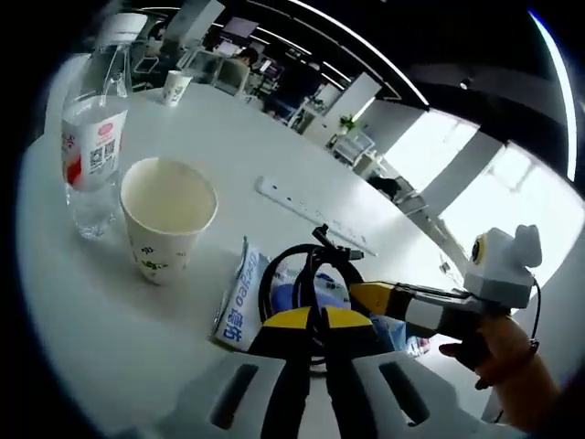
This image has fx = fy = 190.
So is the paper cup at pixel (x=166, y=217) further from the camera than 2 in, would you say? yes
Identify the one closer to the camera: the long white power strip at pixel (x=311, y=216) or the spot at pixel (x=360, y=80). the long white power strip at pixel (x=311, y=216)
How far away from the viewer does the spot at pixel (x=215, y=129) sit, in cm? 35.9 cm
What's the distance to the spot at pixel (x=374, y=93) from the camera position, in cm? 431.4 cm
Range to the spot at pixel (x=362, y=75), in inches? 157.8 in
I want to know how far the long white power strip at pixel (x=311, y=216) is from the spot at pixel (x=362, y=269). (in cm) 13.6 cm
